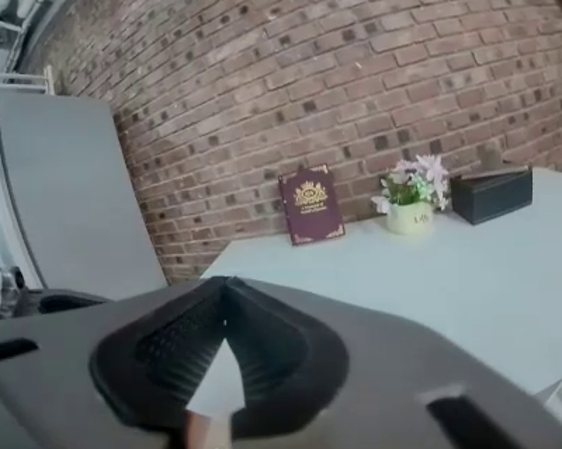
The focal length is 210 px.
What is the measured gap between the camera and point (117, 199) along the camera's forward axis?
0.685 m

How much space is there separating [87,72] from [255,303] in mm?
1393

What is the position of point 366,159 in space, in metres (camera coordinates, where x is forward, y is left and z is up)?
(0.660, -0.277, 0.195)

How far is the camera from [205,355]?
0.101m

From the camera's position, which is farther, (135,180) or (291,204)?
(135,180)

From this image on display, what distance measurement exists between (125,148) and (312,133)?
840 mm

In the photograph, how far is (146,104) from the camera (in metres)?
0.675

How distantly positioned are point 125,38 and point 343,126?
103.4 centimetres

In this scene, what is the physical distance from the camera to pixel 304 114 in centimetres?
62.9

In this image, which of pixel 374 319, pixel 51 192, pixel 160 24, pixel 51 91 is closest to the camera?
pixel 374 319

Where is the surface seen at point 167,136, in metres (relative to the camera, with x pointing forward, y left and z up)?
(0.721, 0.451, 0.345)

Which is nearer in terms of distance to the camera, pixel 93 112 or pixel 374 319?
pixel 374 319

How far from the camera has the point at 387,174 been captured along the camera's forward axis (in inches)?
26.37

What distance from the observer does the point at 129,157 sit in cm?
79.0

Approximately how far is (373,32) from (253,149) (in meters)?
0.554

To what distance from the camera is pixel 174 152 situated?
29.26 inches

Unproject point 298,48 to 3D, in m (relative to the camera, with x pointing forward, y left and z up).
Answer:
(0.540, -0.087, 0.546)

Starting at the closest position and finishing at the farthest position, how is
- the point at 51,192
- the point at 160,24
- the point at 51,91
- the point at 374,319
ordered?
the point at 374,319 < the point at 51,192 < the point at 160,24 < the point at 51,91

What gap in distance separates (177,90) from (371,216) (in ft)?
2.787

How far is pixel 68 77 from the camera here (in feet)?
2.131

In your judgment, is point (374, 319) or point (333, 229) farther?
point (333, 229)

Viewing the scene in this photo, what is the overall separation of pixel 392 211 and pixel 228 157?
0.548m

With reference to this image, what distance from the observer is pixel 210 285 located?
4.03 inches
